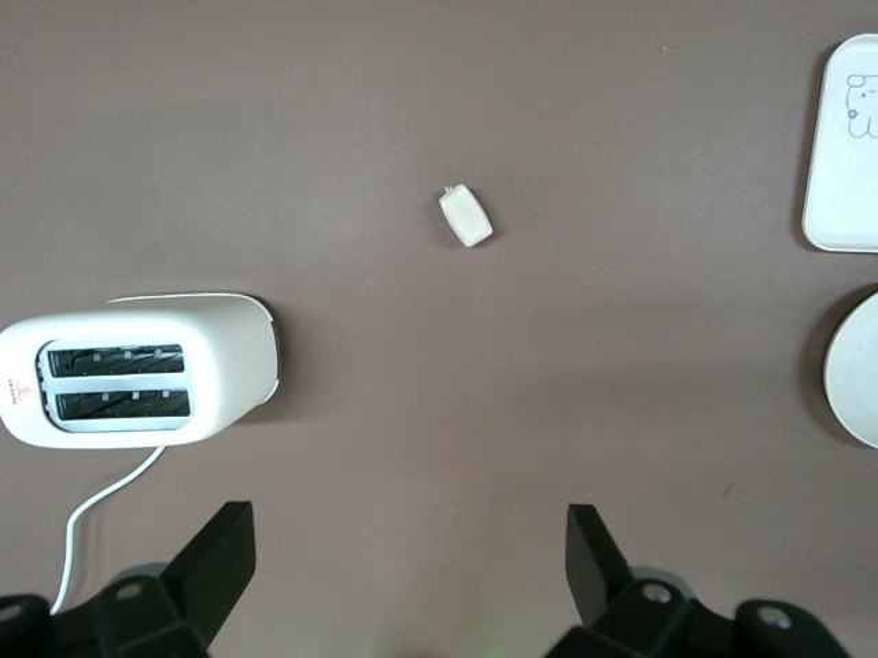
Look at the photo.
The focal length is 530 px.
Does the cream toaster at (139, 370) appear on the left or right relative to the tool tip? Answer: left
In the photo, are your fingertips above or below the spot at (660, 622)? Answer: above
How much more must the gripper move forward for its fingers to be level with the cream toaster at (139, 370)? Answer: 33.0 centimetres
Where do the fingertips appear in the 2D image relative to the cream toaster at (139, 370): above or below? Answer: below
